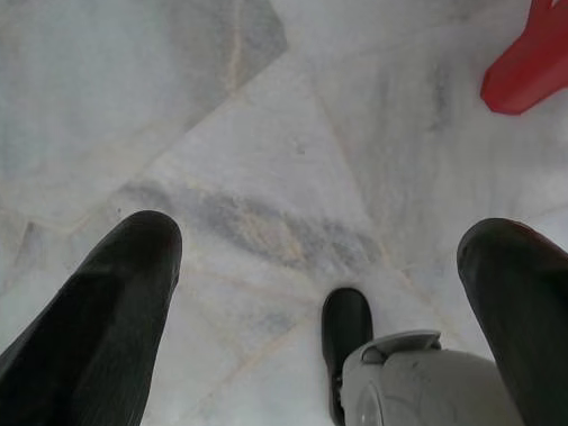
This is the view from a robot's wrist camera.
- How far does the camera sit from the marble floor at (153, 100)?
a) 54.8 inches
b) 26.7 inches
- b
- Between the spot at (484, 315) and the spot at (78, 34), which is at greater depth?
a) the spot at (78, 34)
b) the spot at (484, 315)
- a
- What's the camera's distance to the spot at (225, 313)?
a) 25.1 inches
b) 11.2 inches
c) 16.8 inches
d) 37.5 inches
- a
